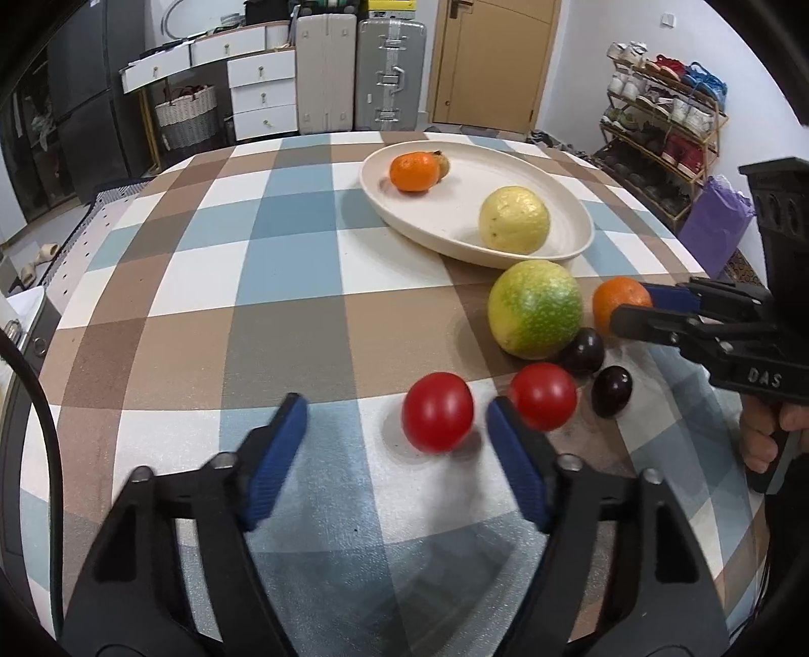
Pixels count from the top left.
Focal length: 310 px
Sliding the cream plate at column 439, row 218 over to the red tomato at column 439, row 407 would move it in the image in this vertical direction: down.
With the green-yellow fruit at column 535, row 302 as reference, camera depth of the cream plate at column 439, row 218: farther.
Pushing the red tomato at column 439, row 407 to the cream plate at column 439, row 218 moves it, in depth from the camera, farther
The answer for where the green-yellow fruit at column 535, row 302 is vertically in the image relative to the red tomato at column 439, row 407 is up.
